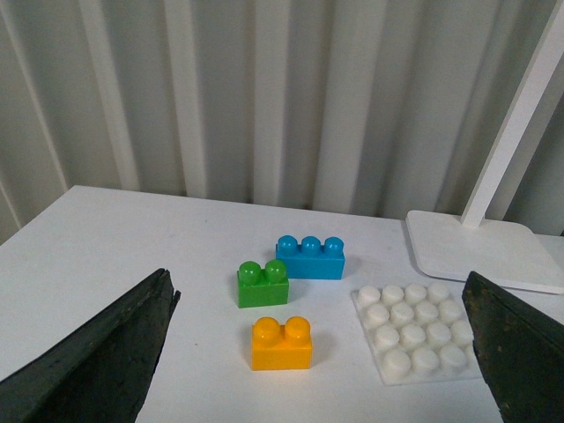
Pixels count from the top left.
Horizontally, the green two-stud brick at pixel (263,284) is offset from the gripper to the left.
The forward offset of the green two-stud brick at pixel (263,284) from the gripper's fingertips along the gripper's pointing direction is 10.2 inches.
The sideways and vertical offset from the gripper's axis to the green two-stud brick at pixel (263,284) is 1.3 inches to the left and 8.9 inches down.
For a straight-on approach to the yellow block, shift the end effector 0.3 inches to the left and 9.2 inches down.
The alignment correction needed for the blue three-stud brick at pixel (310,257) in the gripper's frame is 1.2 inches to the right and 8.9 inches down.
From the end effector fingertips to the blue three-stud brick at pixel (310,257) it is 15.3 inches.
